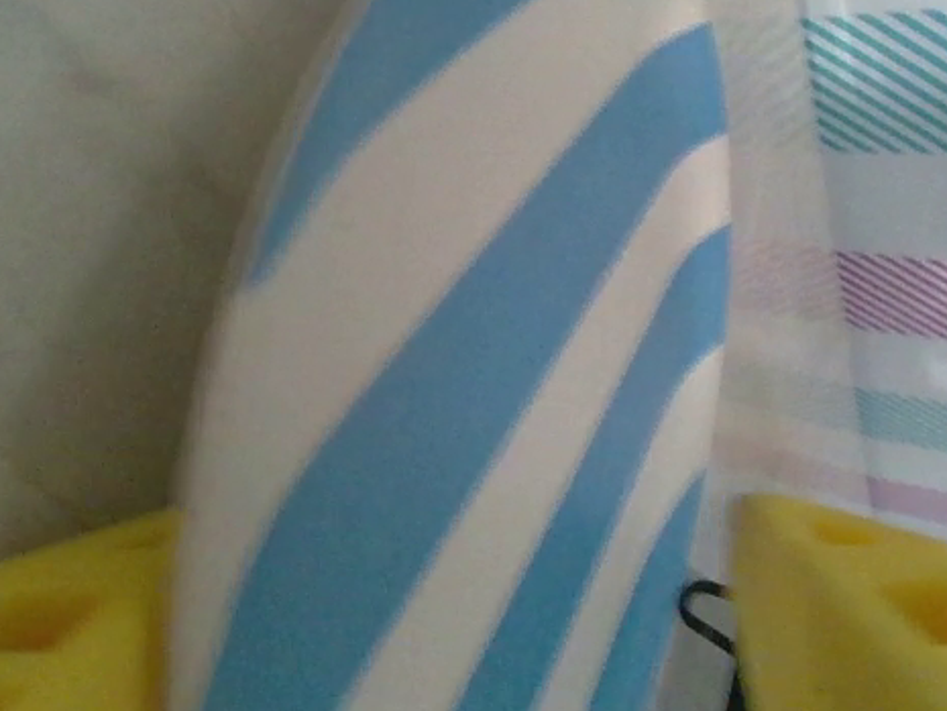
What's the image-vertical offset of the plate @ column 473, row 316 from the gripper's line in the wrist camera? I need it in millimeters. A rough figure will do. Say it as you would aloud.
Up: two millimetres

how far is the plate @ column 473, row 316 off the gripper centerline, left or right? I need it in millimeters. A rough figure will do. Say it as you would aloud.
Left: two millimetres

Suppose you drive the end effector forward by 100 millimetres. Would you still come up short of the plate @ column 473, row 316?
No

